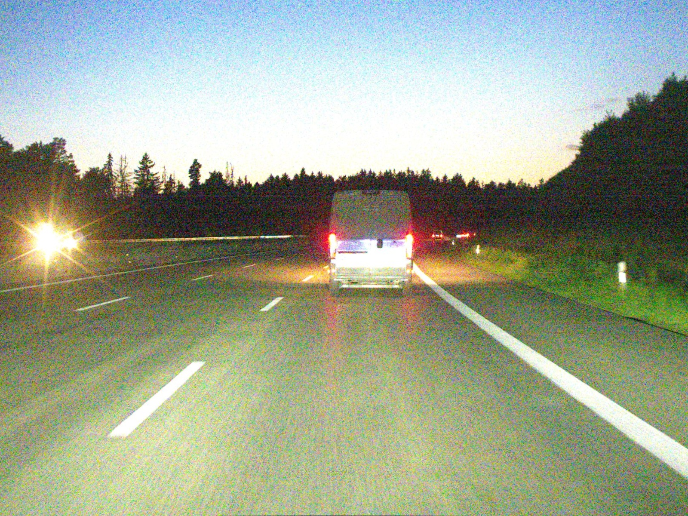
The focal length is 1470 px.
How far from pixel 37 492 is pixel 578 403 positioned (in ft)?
20.4

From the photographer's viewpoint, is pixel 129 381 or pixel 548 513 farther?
pixel 129 381

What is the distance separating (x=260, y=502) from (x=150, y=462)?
1591 millimetres

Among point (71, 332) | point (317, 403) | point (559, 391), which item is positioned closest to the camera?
point (317, 403)

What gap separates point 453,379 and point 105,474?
6.54 metres

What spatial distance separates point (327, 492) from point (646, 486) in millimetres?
1957

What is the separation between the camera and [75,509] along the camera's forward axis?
8134 mm

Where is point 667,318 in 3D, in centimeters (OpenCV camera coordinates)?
(560, 104, 2559)

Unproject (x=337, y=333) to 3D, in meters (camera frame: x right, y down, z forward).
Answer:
(-0.09, 1.13, 21.97)

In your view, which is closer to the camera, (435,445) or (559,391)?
(435,445)

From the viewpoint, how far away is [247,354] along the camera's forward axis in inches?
718

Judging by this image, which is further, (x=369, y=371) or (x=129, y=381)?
(x=369, y=371)

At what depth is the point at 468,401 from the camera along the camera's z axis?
1352 centimetres

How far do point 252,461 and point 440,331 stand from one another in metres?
12.9

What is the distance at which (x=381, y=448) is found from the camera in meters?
10.5

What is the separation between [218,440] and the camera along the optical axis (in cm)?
1079

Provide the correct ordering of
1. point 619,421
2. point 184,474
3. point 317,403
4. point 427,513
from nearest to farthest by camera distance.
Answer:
point 427,513 → point 184,474 → point 619,421 → point 317,403

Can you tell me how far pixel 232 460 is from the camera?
9882 mm

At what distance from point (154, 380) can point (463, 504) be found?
7006mm

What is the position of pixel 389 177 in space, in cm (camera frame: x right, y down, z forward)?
(104, -182, 3364)

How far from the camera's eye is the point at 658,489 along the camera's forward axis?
8.84m

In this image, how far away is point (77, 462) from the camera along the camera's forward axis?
9.80m

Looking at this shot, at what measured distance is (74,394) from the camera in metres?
13.7
